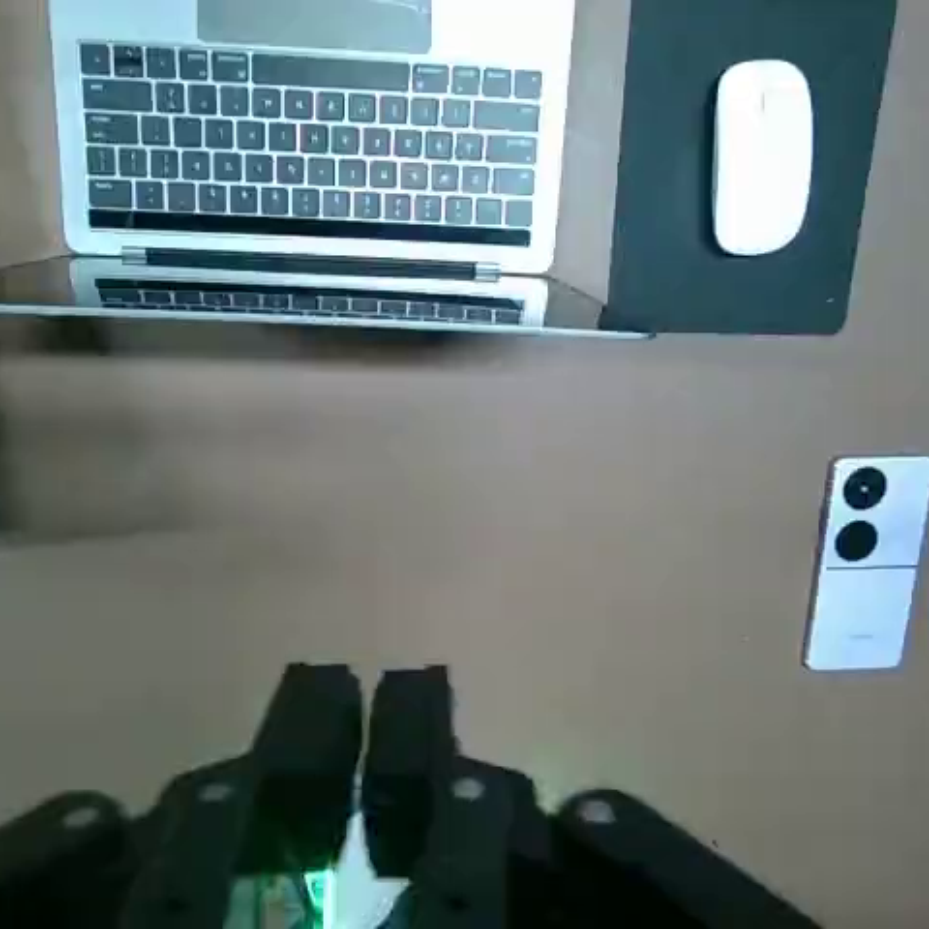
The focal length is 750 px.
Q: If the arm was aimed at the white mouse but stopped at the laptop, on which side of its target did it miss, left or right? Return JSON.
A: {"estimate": "left"}
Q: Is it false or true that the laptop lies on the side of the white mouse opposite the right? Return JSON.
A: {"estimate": "true"}
